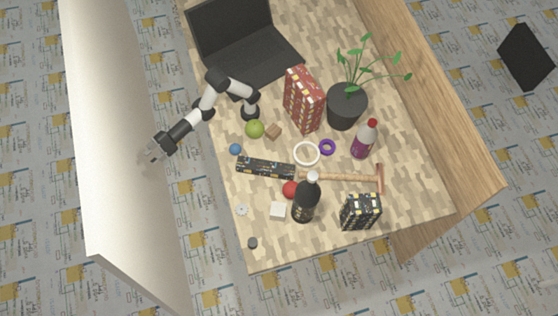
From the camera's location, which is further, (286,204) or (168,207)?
(168,207)

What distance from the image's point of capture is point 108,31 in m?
1.531

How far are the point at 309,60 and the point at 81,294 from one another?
4.903 feet

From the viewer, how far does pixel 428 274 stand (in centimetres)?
216.4

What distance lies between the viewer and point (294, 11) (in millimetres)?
1810

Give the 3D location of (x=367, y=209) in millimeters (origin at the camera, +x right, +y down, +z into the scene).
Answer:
(255, 148, 1262)

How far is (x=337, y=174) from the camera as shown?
146.2cm

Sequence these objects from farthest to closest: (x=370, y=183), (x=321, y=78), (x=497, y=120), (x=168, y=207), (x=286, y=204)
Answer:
(x=497, y=120)
(x=168, y=207)
(x=321, y=78)
(x=370, y=183)
(x=286, y=204)

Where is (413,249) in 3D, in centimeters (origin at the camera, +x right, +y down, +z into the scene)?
(60.9, 41.2, 197.6)

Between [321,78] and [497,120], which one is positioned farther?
[497,120]

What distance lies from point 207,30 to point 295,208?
29.59 inches

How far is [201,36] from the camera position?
5.265ft

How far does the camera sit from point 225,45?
5.514 feet

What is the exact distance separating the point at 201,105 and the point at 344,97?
18.76 inches

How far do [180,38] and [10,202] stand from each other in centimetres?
132.7

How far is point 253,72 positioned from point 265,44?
143mm

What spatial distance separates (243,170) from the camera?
1.459 metres

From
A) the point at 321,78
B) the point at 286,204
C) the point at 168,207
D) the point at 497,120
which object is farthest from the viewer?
the point at 497,120

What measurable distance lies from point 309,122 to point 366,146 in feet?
0.679

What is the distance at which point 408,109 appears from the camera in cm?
170.0

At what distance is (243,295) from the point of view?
208.2cm

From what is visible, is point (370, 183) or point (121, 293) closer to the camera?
point (370, 183)

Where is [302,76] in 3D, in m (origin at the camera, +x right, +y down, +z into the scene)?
(0.077, -0.264, 1.408)
